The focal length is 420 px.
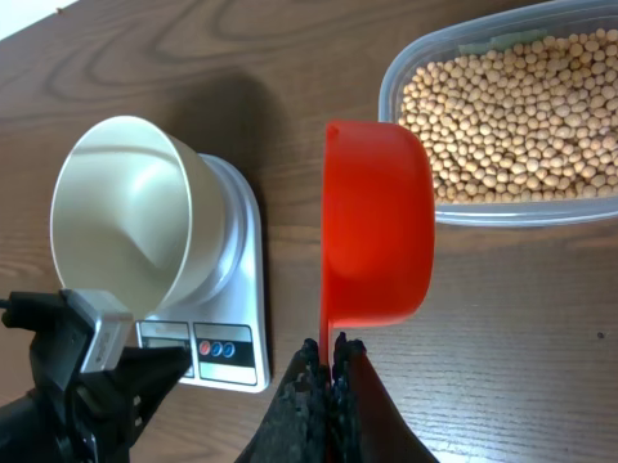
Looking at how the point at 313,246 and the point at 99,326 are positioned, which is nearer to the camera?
the point at 99,326

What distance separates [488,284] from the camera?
296mm

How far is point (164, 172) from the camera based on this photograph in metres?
0.394

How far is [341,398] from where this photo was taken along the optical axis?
7.3cm

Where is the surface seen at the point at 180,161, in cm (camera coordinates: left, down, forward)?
(9.2, -5.0, 30.1)

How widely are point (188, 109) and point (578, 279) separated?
0.382 m

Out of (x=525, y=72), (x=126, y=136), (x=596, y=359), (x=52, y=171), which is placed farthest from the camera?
(x=52, y=171)

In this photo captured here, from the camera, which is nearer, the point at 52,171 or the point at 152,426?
the point at 152,426

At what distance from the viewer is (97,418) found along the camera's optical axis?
0.861ft

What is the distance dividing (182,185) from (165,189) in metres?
0.021

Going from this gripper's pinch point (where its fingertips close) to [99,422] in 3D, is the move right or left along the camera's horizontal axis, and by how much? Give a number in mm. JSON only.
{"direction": "left", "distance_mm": 132}

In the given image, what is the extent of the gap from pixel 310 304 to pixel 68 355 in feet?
0.602

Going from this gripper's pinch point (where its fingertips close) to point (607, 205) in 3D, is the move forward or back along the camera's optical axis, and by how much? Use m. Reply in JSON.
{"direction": "forward", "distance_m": 0.113}

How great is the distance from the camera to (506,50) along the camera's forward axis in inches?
9.61

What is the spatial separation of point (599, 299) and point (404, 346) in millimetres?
135

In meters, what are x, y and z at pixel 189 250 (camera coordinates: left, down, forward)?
(0.084, 0.013, 0.298)

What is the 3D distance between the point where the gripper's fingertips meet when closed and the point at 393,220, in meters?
0.042

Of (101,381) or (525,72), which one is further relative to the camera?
(101,381)

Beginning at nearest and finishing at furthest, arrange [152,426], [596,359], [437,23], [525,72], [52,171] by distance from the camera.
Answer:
[525,72]
[596,359]
[437,23]
[152,426]
[52,171]

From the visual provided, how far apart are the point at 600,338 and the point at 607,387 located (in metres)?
0.031

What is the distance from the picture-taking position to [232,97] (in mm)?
412

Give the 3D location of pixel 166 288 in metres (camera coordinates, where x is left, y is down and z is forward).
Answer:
(0.128, 0.052, 0.379)

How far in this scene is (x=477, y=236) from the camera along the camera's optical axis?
0.301 metres

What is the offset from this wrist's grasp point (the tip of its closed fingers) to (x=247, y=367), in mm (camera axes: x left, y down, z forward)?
(55, 86, 276)

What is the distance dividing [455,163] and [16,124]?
2.020 feet

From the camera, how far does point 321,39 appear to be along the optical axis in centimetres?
36.7

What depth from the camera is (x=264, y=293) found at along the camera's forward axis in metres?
0.385
